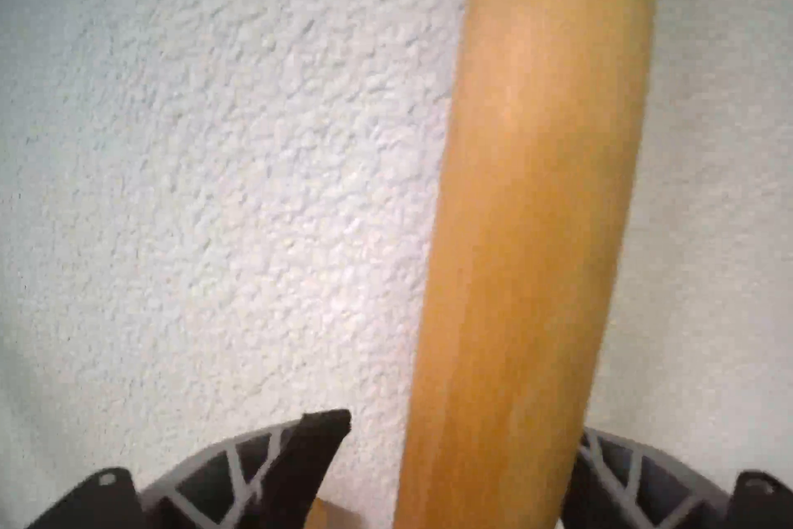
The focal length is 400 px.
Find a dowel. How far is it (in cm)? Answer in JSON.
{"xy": [528, 192], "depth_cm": 5.3}
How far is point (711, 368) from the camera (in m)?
0.136
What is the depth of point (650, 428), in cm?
14.8
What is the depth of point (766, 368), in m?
0.135
